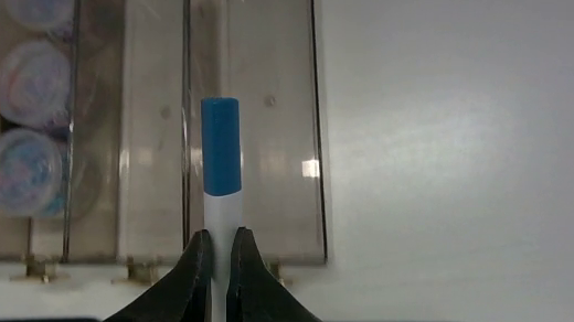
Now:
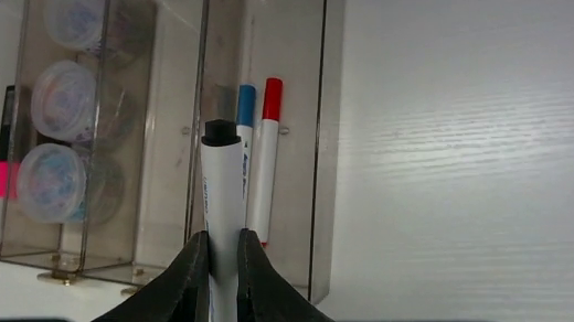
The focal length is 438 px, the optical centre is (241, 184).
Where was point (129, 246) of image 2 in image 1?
[111, 240]
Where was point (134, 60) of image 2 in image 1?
[104, 46]
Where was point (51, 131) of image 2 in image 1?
[18, 118]
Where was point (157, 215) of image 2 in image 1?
[138, 205]
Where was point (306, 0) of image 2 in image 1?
out of view
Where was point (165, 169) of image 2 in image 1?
[144, 155]
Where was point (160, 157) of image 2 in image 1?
[138, 143]
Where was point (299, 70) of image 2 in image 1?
[280, 44]
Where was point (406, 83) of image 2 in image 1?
[388, 49]
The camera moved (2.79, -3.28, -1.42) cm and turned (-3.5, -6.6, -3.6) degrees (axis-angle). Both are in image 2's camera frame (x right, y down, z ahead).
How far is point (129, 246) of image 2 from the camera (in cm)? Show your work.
Match in image 1: (111, 240)
Lens distortion: small
Corrected for the turn = (111, 240) rotated by (3.5, 6.6, 3.6) degrees = (163, 205)
Disparity in y = 205 - 246 = -41 px
Pixels from centre = 205 - 184 = 21 px
Depth = (focal length * move down - pixels from centre * move ahead) / disparity = (438 * (-3.28) - 21 * (-1.42)) / (-41) = (-1436.64 - (-29.82)) / (-41) = -1406.82 / (-41) = 34.3 cm
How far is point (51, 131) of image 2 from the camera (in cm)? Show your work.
Match in image 1: (18, 118)
Lens distortion: small
Corrected for the turn = (18, 118) rotated by (3.5, 6.6, 3.6) degrees = (81, 82)
Disparity in y = 82 - 131 = -49 px
Pixels from centre = 82 - 184 = -102 px
Depth = (focal length * move down - pixels from centre * move ahead) / disparity = (438 * (-3.28) - (-102) * (-1.42)) / (-49) = (-1436.64 - 144.84) / (-49) = -1581.48 / (-49) = 32.3 cm
